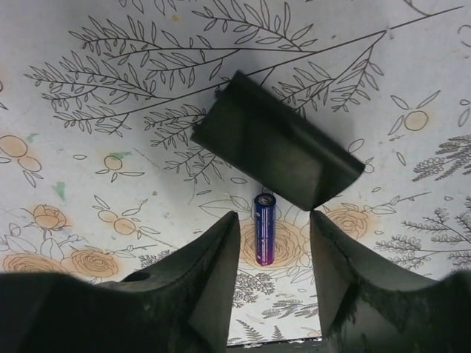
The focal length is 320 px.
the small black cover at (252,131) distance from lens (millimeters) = 125
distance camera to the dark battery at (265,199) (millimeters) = 153
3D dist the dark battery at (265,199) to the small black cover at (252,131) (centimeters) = 4
